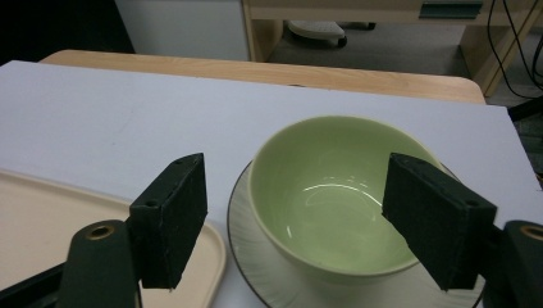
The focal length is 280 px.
- range to the bowl at pixel (333, 198): 9 inches
- estimated depth of the spot at pixel (256, 30): 58 inches
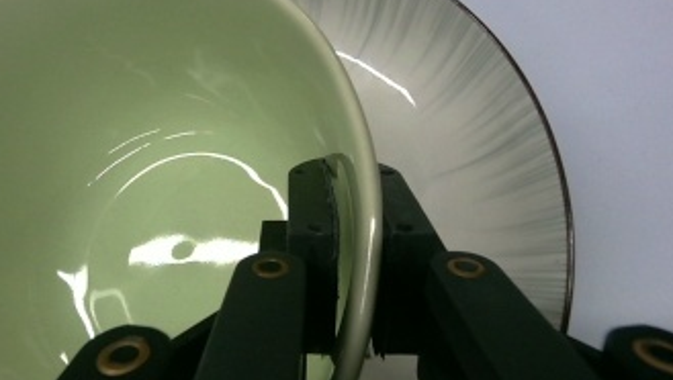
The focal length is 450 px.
- range to the green bowl at pixel (74, 178): 5 inches
- estimated depth of the spot at pixel (406, 125): 5 inches
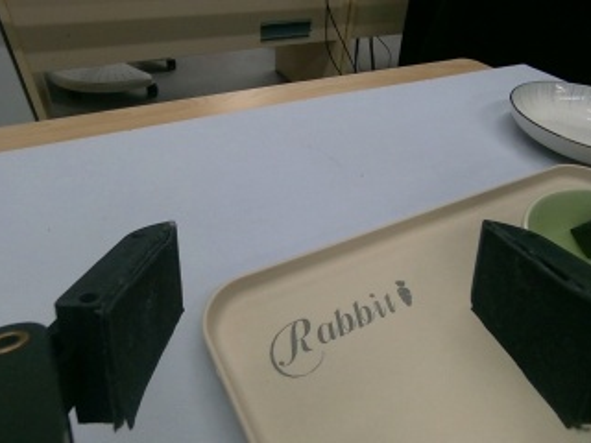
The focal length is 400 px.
- range to the spot at pixel (167, 362): 8 inches
- estimated depth of the spot at pixel (167, 189): 13 inches
